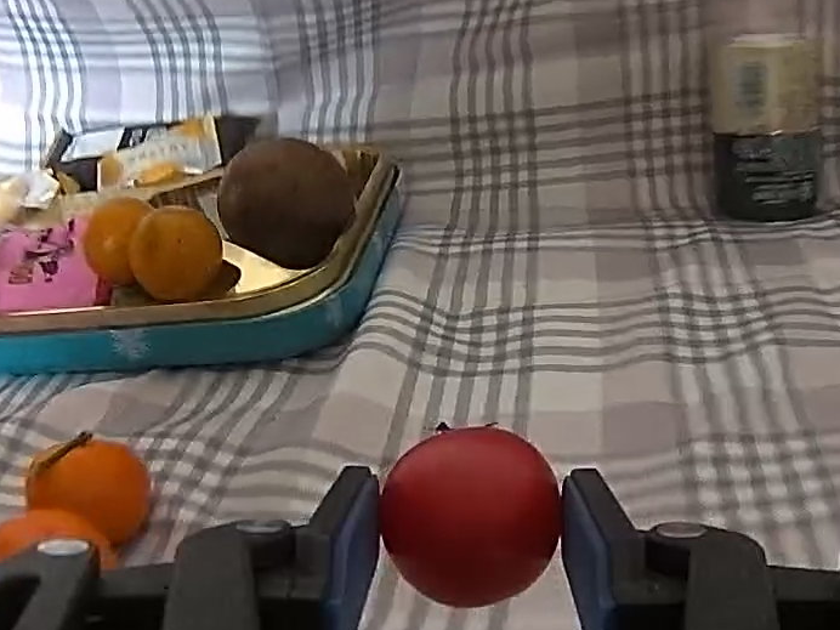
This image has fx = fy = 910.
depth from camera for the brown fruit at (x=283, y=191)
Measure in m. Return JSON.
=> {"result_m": 0.380}
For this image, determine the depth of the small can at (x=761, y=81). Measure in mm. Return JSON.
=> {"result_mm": 420}
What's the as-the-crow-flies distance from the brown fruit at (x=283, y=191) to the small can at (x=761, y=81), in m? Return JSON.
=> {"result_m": 0.232}
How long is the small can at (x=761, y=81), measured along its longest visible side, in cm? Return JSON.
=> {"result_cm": 9.2}
